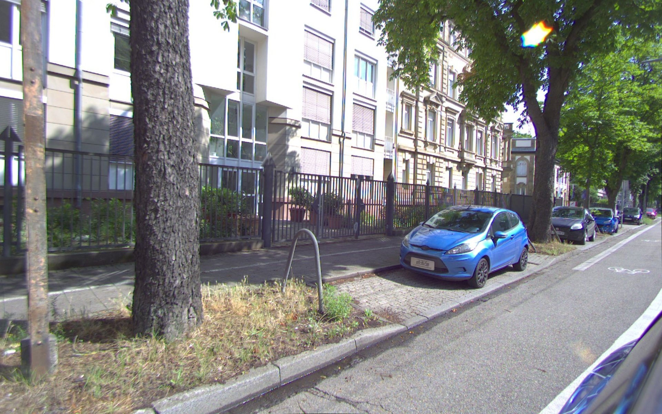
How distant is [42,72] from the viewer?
2.59 meters

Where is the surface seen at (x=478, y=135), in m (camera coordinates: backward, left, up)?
(-31.63, -14.07, 5.98)

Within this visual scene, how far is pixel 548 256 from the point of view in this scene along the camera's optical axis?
32.0 ft

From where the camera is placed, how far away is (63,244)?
6338 millimetres

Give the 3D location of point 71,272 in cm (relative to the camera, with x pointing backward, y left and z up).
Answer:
(-568, 424, -111)

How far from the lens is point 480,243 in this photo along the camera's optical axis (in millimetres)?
6385

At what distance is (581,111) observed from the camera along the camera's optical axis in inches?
733

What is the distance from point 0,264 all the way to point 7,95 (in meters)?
7.00

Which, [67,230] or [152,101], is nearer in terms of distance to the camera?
[152,101]

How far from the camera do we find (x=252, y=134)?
15834 millimetres

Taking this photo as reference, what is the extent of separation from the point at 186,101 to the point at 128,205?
10.3 meters

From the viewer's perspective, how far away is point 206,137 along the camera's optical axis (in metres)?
14.1

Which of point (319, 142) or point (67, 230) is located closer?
point (67, 230)

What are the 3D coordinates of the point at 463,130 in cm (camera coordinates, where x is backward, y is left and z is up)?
(-2919, -1166, 597)

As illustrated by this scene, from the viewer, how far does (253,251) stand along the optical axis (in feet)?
26.9

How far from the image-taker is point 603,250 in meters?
11.9

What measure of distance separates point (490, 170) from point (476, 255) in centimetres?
3038

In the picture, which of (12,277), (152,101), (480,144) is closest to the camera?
(152,101)

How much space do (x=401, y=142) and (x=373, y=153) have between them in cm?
324

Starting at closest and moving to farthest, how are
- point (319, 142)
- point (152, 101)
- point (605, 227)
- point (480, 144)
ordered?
point (152, 101) → point (319, 142) → point (605, 227) → point (480, 144)

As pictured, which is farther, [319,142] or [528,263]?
[319,142]

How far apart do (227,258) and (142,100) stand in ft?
15.3

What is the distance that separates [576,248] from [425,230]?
7.52 metres
